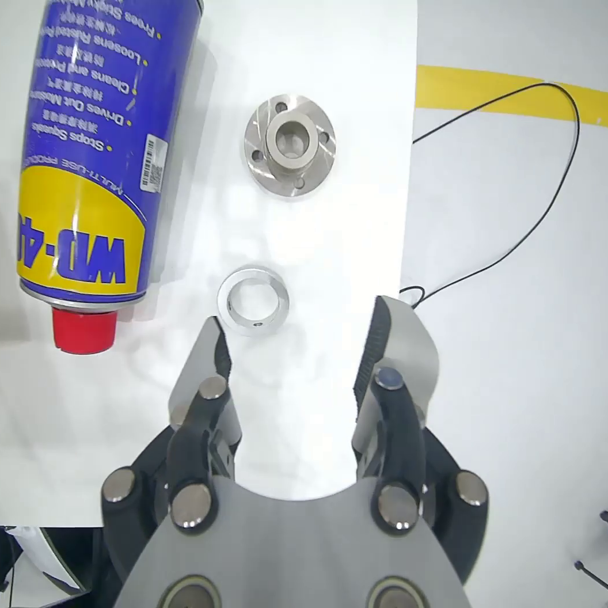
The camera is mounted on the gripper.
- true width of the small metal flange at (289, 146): 59 mm
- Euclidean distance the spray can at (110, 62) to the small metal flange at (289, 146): 104 mm
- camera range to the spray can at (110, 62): 109 mm
